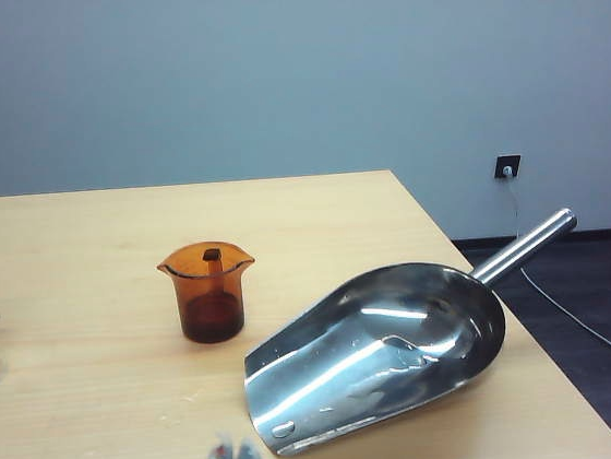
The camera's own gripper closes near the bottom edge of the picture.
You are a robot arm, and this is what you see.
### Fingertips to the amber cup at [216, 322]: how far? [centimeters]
About 28.3 centimeters.

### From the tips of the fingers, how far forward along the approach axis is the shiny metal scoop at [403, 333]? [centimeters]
I'd say 20.8 centimeters.

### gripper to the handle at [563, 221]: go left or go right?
Right, that's it.

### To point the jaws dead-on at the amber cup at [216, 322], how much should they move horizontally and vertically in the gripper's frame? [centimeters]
Move 4.6 centimeters left and 15.5 centimeters down.

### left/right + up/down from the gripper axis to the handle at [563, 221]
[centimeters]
Shift 21.3 centimeters right and 8.8 centimeters down.

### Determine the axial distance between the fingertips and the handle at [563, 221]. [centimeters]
27.5 centimeters from the fingertips.

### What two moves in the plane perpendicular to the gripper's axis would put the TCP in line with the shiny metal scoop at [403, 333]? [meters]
You'd move 0.089 meters right and 0.142 meters down.

